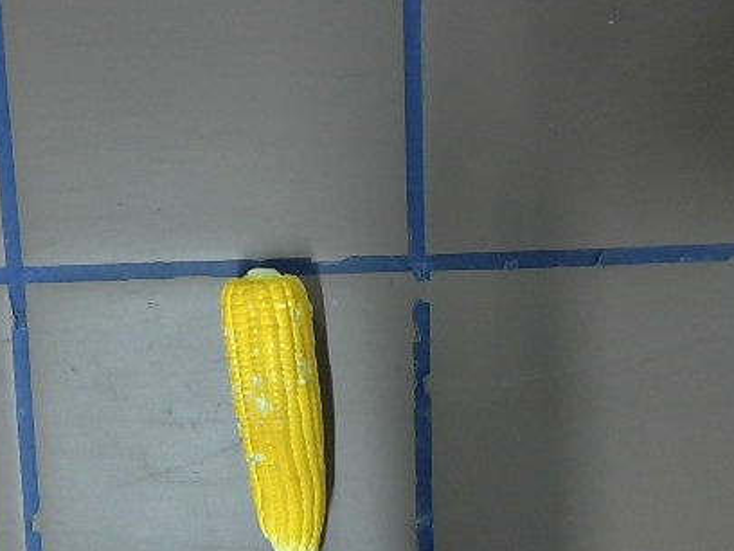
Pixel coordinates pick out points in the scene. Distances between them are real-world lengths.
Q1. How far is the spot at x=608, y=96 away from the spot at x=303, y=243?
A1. 192 mm

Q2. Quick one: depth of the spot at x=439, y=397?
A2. 503 mm

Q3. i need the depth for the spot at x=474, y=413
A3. 505 mm

